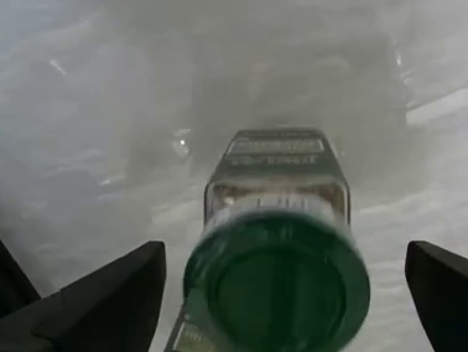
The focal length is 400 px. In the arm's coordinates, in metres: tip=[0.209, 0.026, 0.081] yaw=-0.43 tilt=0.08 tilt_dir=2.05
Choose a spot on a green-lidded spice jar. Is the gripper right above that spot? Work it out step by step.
Green-lidded spice jar: at (279, 288)
Spot straight below the gripper: (288, 257)
Gap right in the image ≈ -0.003 m
Gap up in the image ≈ 0.001 m
Image right, in the arm's axes = (cos(yaw), sin(yaw)) = (cos(-0.43), sin(-0.43)) = (0.909, -0.417)
Image up, in the arm's axes = (-sin(yaw), cos(yaw)) = (0.417, 0.909)
Move = gap right × image right + gap up × image up = -0.003 × (0.909, -0.417) + 0.001 × (0.417, 0.909) = (-0.002, 0.002) m
Goal = tip + move = (0.209, 0.026) + (-0.002, 0.002) = (0.207, 0.028) m
Distance to move = √((-0.002)² + 0.002²) = 0.003 m
Lined up (within 0.02 m)? 0.003 < 0.02, so yes
